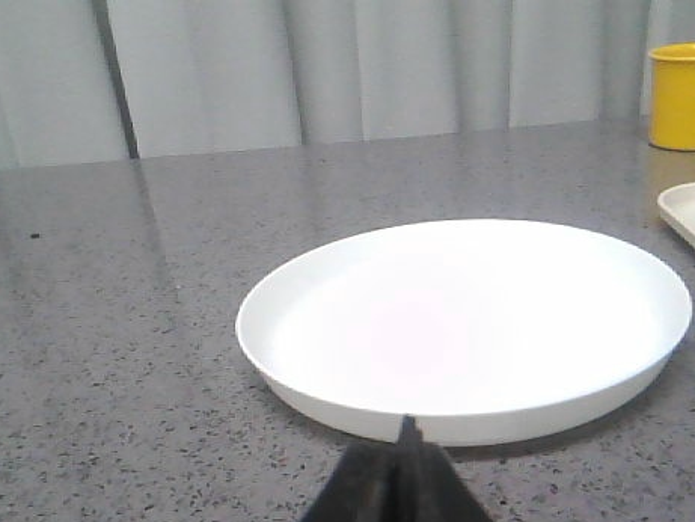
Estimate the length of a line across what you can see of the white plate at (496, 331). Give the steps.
Actual span ≈ 17.2 cm
Edge pixels: (237, 332), (683, 332)
Span in pixels = 683 - 237 = 446 px
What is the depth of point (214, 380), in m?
0.307
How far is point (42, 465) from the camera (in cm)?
26.3
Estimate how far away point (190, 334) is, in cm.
34.9
